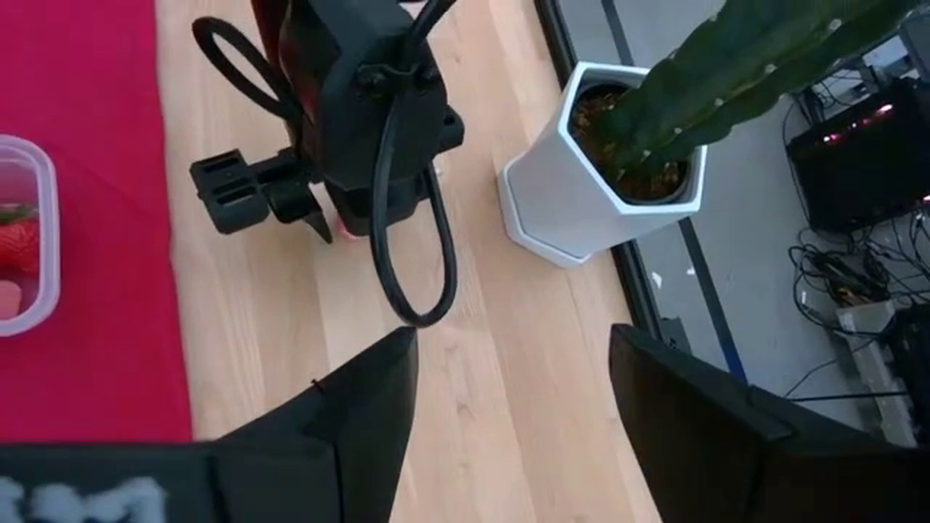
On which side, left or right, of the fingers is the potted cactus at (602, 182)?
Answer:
Right.
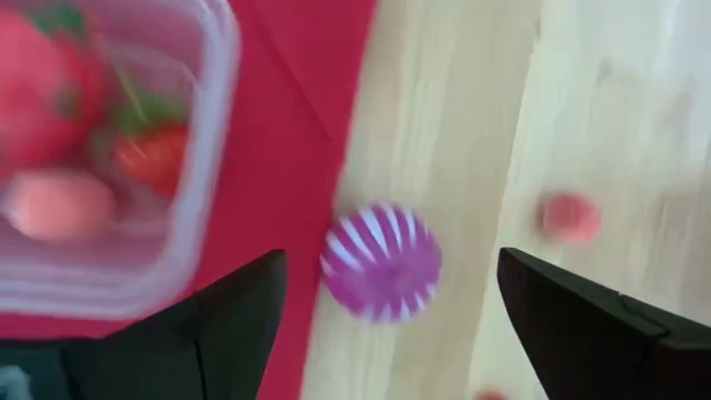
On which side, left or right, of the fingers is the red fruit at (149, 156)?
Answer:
Left.
